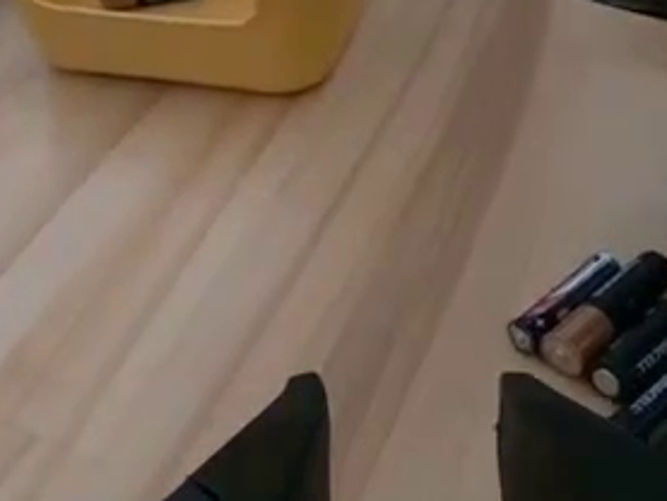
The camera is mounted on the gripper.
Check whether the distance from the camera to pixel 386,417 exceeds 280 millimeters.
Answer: no
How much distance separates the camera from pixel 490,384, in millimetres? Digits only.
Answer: 219
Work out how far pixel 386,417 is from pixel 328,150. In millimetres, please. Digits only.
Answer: 120
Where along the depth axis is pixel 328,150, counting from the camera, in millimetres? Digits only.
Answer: 297
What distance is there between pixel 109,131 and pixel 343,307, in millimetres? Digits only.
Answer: 133
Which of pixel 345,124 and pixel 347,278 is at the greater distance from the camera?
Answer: pixel 345,124
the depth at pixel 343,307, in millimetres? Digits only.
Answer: 241
